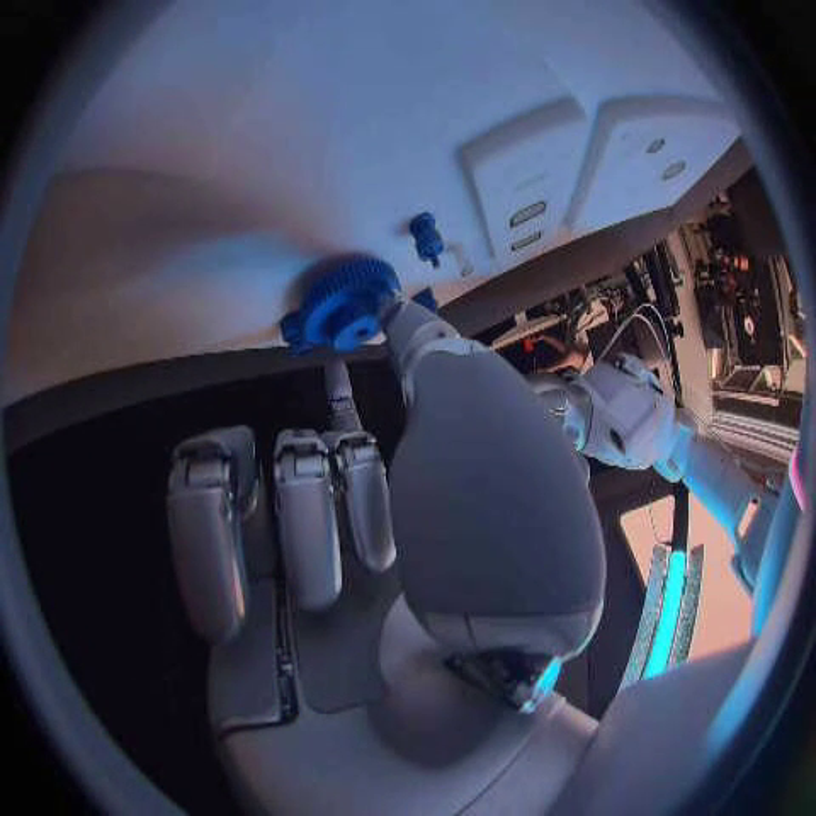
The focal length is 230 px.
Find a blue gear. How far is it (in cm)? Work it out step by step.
Position in the image: (352, 301)
Edge pixels: (297, 353), (390, 267)
Size in pixels = sqrt((390 - 297)**2 + (353 - 267)**2) = 127 px
Actual size ~ 7.2 cm
Depth = focal length * actual size / size in pixels = 230 * 7.2 / 127 = 13.0 cm
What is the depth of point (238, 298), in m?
0.090
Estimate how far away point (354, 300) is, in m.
0.122
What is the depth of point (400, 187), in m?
0.075
